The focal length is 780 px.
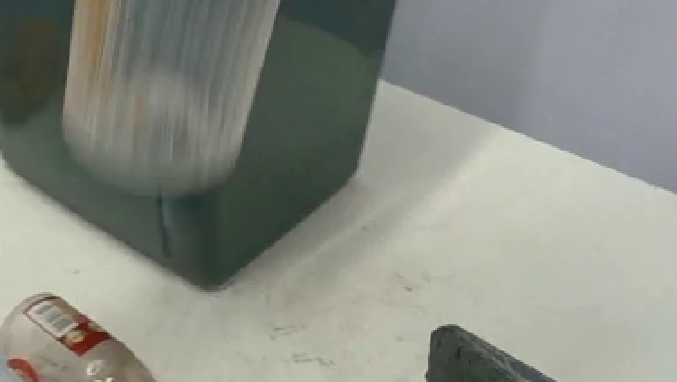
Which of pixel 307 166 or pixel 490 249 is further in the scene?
pixel 490 249

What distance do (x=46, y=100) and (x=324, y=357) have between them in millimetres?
279

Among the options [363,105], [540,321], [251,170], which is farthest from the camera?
[363,105]

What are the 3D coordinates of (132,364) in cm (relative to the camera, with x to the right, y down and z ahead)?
(-12.9, 10.9, 46.9)

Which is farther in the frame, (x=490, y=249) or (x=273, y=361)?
(x=490, y=249)

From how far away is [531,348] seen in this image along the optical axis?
577 mm

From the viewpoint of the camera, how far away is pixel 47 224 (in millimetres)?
624

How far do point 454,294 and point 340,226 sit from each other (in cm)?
11.2

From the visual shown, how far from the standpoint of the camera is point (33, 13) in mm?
511

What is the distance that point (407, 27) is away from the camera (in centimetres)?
88.3

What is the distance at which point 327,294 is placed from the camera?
0.595 m

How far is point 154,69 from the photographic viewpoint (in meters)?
0.200

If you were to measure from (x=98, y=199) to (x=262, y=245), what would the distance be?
133 mm

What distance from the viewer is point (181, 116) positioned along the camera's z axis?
0.686ft

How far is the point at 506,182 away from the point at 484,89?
163 mm

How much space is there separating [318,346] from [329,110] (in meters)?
0.176

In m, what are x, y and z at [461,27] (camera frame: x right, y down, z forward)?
(0.122, -0.167, 0.848)

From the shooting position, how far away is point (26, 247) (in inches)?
23.54

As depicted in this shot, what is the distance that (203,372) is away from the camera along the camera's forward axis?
52.2 cm

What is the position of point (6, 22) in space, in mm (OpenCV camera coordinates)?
(-239, -122, 541)

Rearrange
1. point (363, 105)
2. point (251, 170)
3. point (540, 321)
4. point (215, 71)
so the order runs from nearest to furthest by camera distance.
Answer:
point (215, 71), point (251, 170), point (540, 321), point (363, 105)

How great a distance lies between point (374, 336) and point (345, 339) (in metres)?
0.021
